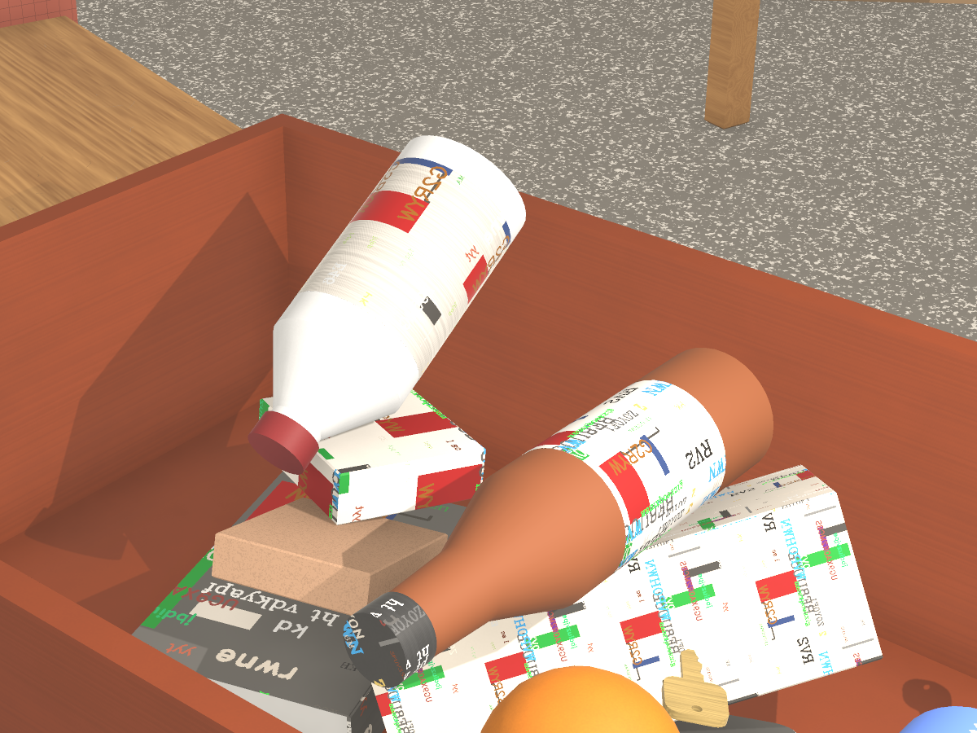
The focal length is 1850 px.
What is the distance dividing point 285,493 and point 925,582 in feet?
1.065

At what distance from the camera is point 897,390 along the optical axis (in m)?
0.851

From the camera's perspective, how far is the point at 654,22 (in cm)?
371.5

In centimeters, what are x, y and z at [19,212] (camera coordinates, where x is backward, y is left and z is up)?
(-134.3, 34.1, 11.2)

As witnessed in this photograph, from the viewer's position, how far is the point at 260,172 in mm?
1042

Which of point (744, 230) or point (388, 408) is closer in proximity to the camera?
point (388, 408)

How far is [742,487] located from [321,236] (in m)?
0.345

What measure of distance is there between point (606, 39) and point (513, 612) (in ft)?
9.902

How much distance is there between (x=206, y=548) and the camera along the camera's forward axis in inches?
38.22

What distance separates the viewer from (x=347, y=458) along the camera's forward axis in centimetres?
84.1

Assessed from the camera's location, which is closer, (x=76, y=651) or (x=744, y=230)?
(x=76, y=651)

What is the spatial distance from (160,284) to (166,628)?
8.91 inches

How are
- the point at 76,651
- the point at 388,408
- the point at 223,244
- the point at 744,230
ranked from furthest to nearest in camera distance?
the point at 744,230
the point at 223,244
the point at 388,408
the point at 76,651

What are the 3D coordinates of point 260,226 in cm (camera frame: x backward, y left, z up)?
(-105.6, 13.0, 8.0)

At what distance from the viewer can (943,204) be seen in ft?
9.684

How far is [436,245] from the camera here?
0.852 meters

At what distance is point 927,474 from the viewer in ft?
2.816
